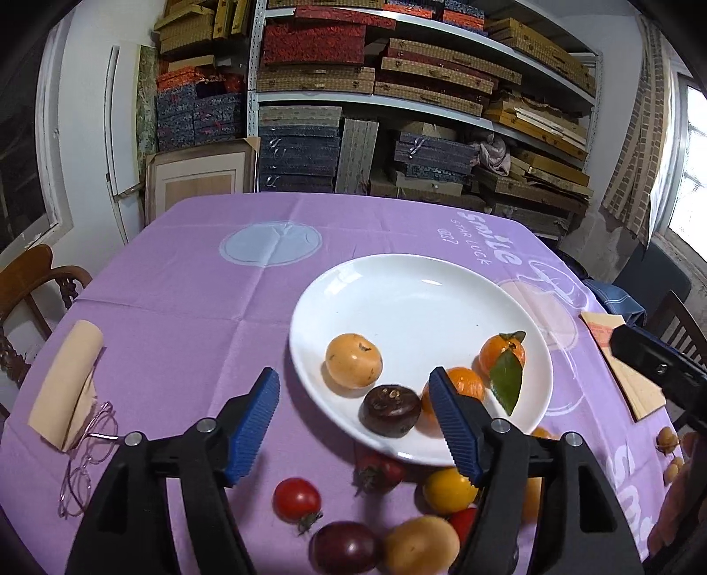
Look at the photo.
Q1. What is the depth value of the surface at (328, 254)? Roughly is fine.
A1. 40 cm

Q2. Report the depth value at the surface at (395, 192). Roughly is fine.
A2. 125 cm

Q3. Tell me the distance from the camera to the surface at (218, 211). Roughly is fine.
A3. 51 cm

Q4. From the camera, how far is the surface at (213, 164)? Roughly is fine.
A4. 103 cm

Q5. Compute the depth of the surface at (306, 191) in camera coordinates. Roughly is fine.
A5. 127 cm

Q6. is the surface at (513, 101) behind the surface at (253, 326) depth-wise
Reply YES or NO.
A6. YES

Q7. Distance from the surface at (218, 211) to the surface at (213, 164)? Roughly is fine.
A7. 79 cm

